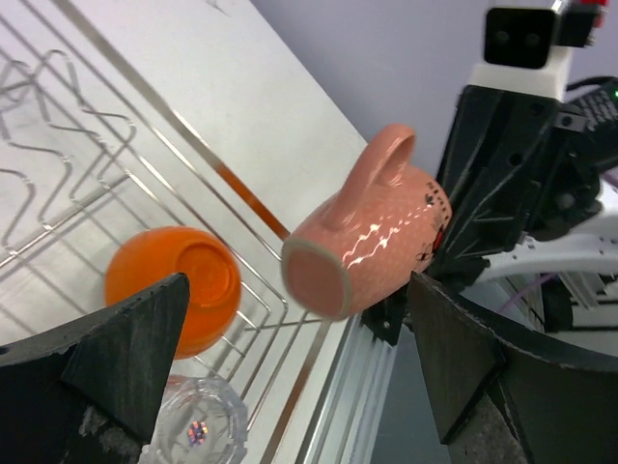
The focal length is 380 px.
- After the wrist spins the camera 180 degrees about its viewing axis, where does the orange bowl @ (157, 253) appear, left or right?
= right
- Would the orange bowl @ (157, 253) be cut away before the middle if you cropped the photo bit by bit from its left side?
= yes
